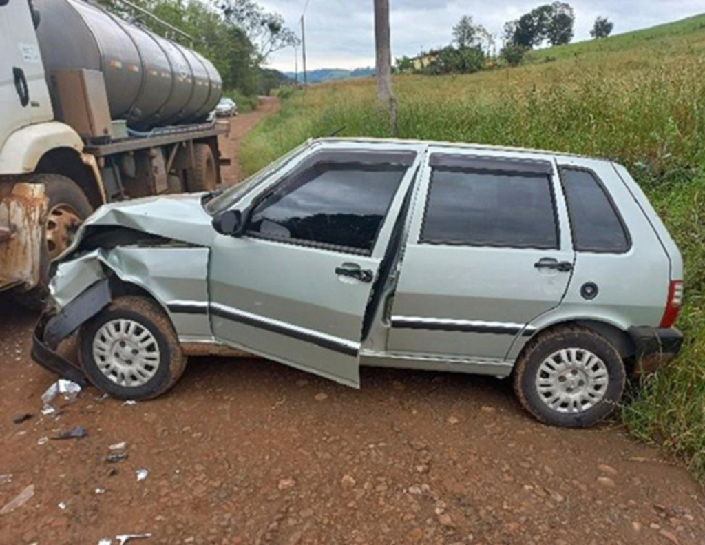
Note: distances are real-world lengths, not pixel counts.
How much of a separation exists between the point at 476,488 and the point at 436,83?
36.9 feet

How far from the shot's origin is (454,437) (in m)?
2.94

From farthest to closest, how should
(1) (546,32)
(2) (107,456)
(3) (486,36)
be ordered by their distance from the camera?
1. (1) (546,32)
2. (3) (486,36)
3. (2) (107,456)

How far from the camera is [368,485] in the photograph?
2562 mm

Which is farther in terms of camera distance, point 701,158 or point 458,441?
point 701,158

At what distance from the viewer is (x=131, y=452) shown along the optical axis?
274 centimetres

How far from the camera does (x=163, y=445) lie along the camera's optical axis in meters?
2.80

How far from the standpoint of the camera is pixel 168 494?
2.46m

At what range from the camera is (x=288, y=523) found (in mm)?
2318

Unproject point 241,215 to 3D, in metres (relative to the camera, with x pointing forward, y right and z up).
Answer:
(2.91, -0.64, 0.33)

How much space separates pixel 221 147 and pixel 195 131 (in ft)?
33.0

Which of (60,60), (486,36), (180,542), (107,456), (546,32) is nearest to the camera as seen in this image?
(180,542)

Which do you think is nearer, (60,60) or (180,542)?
(180,542)

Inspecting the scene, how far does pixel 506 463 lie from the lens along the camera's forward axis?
2.74 metres

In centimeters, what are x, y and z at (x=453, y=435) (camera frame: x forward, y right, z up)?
(295, 59, -95)

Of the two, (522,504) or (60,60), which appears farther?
(60,60)

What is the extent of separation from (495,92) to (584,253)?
21.5 ft

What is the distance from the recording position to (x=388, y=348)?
3047mm

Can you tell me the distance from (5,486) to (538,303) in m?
2.92

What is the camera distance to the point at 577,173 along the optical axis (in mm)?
3006

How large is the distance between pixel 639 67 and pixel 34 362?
907cm

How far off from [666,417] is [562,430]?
22.5 inches

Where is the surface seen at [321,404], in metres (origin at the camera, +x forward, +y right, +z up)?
(3.21, -0.19, -0.84)
